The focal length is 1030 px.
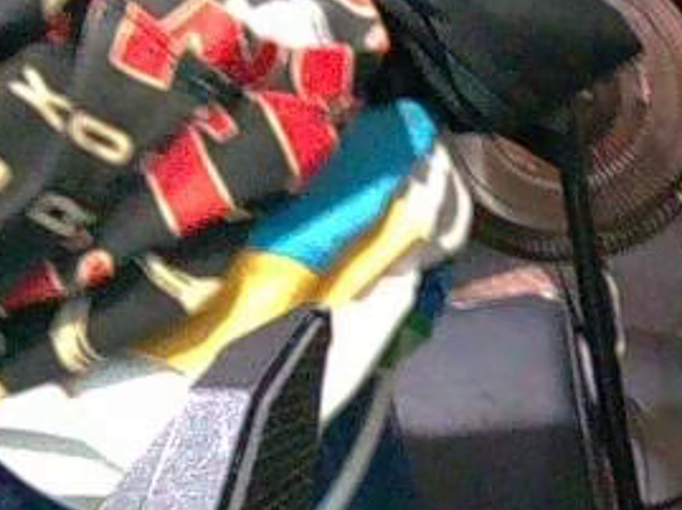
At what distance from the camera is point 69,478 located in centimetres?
35.1

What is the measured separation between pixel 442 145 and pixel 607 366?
0.365m

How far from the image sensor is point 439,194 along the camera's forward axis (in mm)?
430

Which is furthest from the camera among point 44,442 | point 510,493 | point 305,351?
point 510,493

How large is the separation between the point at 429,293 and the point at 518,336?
390 mm

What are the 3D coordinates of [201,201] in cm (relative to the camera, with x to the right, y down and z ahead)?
(-4.6, -1.9, 35.9)

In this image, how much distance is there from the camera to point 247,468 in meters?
0.085

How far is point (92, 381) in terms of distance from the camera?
36.0 centimetres

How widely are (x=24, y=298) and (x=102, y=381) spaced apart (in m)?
0.039

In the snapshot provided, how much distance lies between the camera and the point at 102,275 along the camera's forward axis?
35.1 centimetres

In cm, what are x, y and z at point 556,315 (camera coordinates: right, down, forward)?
(17.7, 5.0, 82.9)

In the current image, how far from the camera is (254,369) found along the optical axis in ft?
0.318

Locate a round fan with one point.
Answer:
[597, 128]

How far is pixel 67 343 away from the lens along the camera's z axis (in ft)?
1.167

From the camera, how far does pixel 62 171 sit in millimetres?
338

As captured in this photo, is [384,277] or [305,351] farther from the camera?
[384,277]

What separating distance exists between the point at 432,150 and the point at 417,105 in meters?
0.021

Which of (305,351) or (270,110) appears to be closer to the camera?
(305,351)
